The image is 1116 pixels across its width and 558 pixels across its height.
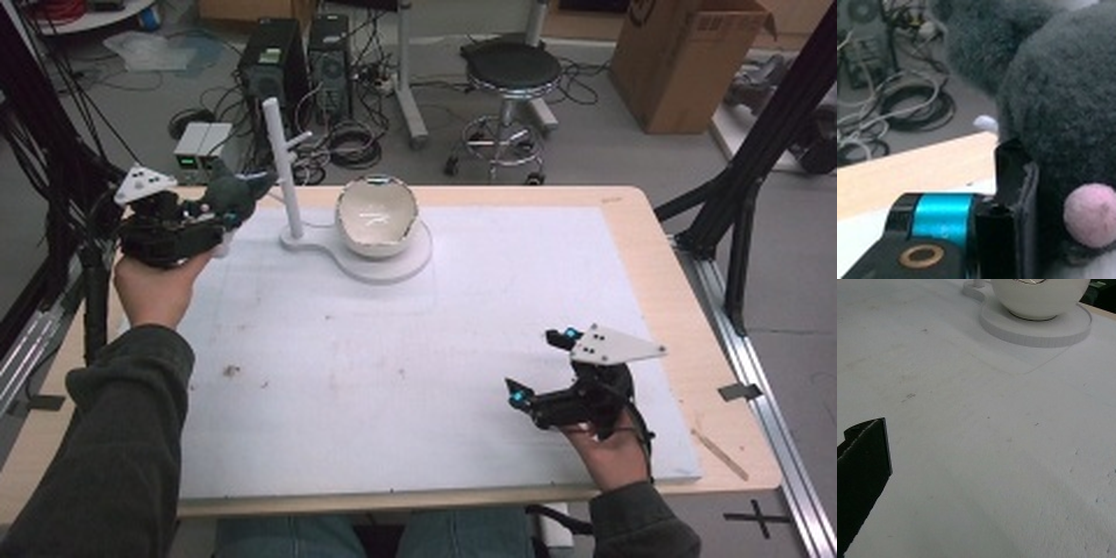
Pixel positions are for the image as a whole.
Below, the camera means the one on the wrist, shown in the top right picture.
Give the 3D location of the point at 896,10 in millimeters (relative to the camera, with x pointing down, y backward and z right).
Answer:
(-476, -1930, -278)

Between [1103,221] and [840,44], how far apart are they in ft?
5.081

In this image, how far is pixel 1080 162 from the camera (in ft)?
0.273

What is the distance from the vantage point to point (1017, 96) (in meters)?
0.092

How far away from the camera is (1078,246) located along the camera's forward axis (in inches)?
3.26

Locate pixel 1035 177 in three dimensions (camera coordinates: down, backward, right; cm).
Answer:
(0.7, -8.6, 1.1)

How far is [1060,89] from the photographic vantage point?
84 mm

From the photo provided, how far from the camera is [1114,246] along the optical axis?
79 millimetres

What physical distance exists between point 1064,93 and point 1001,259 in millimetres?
29

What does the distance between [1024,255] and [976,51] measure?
48mm

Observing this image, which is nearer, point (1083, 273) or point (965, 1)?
point (1083, 273)

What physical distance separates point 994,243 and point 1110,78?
33 millimetres

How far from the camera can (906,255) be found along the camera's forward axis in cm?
7.3

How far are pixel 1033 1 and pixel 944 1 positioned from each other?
0.86 inches

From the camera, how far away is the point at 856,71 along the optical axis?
1653 mm

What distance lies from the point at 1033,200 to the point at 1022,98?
0.019m

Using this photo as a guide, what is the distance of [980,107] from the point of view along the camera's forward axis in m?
1.575

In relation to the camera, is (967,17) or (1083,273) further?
(967,17)

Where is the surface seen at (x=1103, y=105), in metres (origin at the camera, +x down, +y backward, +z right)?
(-0.006, -0.080, 0.021)

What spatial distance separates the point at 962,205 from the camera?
0.085 m
